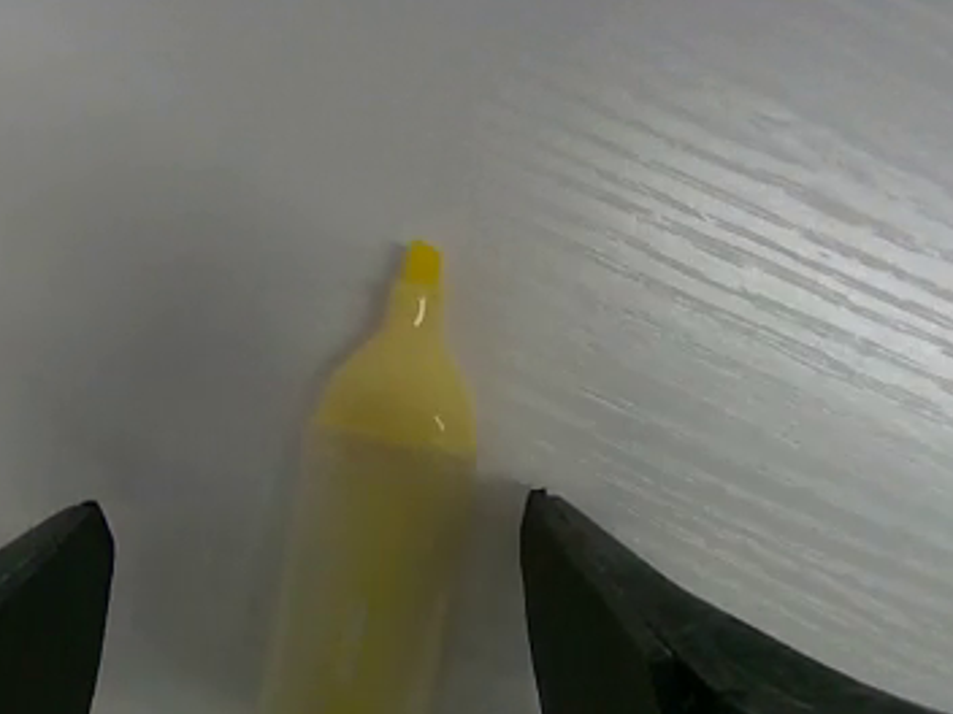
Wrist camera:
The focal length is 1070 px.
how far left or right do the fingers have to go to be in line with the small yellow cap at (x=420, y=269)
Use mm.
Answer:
right: 14 mm
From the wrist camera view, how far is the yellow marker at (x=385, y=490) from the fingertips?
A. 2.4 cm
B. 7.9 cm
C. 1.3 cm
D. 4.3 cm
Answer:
C
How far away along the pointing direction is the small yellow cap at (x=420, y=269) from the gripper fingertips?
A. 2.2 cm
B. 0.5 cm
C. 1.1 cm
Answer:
A
